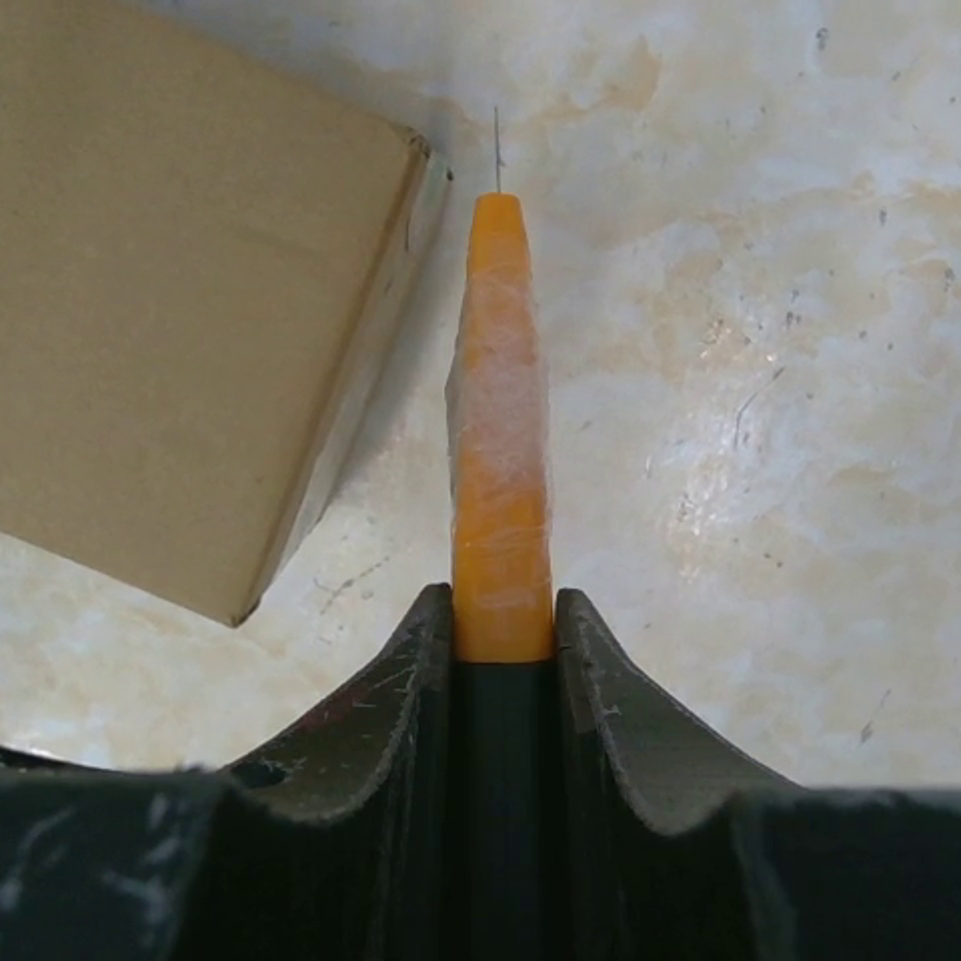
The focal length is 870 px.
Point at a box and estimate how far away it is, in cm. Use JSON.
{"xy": [61, 239], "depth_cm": 17.8}
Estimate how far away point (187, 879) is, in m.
0.032
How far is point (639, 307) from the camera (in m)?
0.280
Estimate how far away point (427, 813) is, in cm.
7.6
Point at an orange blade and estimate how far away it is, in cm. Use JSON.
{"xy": [497, 391], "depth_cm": 14.5}
